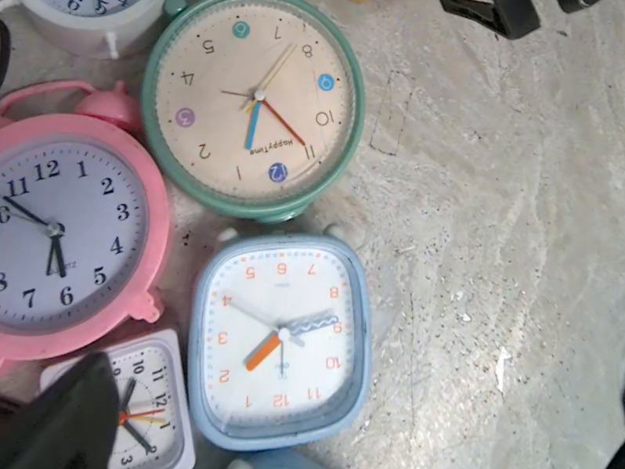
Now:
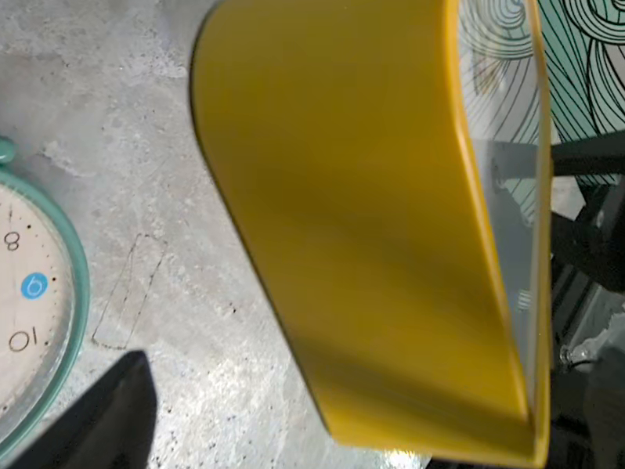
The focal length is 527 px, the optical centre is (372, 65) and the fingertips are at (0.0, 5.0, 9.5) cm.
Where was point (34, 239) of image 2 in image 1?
[321, 53]
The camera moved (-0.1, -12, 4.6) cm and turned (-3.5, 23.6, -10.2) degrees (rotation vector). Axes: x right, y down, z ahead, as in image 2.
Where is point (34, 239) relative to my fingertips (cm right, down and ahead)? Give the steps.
Same point in image 1: (321, 53)
Lens distortion: small
Without the rotation = (321, 53) rotated by (3.5, -23.6, 10.2) degrees = (86, -15)
Disparity in y = -15 - 239 = -254 px
Pixels from centre = -15 - 65 = -80 px
Depth = (focal length * move down - pixels from centre * move ahead) / disparity = (527 * (-12) - (-80) * 4.6) / (-254) = (-6324 - (-368)) / (-254) = -5956 / (-254) = 23.4 cm
Right of the camera ≈ -15.0 cm
Down from the camera ≈ 7.2 cm
From the fingertips = (right, down, depth) - fingertips = (-15.0, 7.2, 23.4) - (0.0, 5.0, 9.5) = (-15.0, 2.2, 13.9) cm
Is that point where the fingertips would close? no
